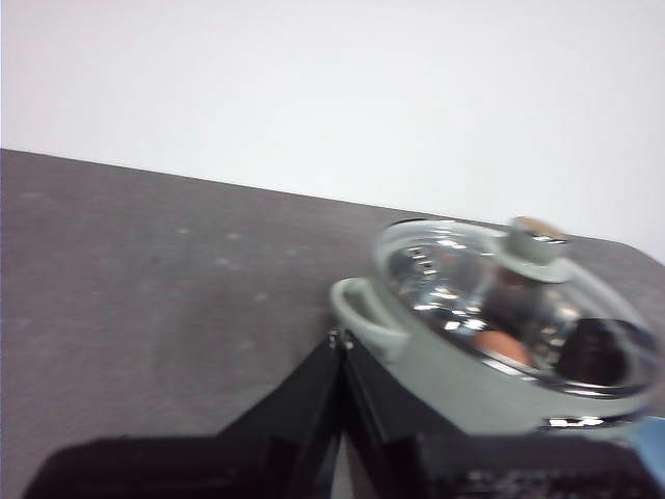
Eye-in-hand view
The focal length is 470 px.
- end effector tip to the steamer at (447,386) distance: 0.199 metres.
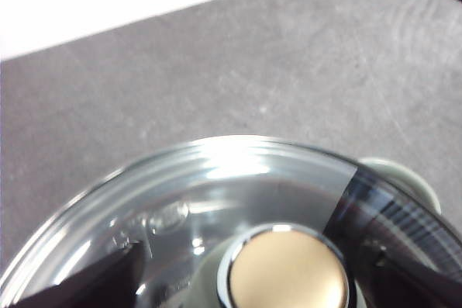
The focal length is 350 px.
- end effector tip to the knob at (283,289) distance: 0.022 metres.
